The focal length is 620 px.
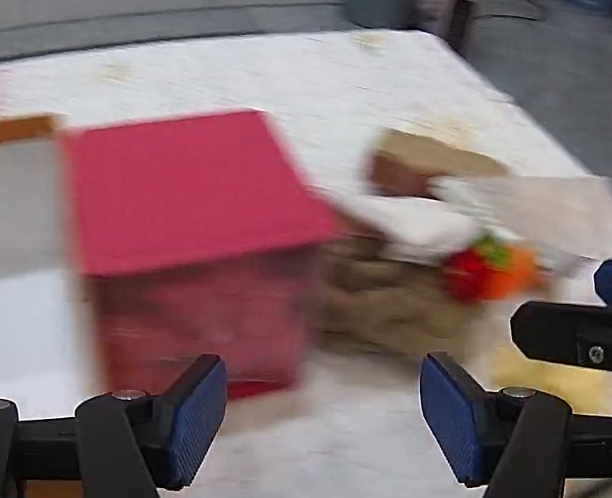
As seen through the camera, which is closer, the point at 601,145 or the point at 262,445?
the point at 262,445

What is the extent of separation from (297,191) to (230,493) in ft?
0.548

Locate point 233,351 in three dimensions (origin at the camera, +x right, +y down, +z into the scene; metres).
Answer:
(-0.040, 0.056, 0.334)

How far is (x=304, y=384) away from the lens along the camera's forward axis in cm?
37.7

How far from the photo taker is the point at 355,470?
335 mm

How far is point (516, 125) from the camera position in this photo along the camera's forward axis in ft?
2.171

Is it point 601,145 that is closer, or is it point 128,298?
point 128,298

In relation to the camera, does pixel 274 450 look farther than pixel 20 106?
No

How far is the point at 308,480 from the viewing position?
328 mm

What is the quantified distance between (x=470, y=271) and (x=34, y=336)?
0.918 ft

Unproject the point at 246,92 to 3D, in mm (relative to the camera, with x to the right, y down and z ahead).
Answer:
(-64, -167, 647)

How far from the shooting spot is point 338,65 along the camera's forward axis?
715mm

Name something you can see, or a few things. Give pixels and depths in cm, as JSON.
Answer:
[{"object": "red-orange plush", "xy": [491, 267], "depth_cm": 37.3}, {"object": "white cloth", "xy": [421, 225], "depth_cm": 36.9}, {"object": "red box", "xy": [195, 246], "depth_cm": 28.9}]

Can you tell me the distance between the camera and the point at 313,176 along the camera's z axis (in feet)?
1.794

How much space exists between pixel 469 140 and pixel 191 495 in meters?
0.460

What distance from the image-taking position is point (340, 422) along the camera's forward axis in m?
0.358

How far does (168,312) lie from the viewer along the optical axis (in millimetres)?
297

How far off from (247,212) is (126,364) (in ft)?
0.336
